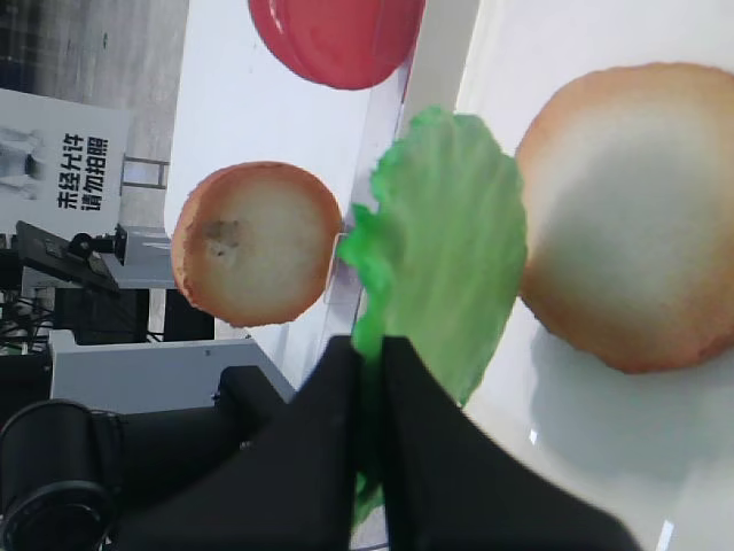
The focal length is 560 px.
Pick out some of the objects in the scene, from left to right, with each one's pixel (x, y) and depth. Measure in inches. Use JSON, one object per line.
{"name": "white sign", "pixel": [61, 163], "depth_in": 99.0}
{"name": "bread bun", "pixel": [252, 245], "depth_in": 12.0}
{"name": "bread bun", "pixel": [627, 173], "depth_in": 6.9}
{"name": "white tray", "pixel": [656, 452], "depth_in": 7.2}

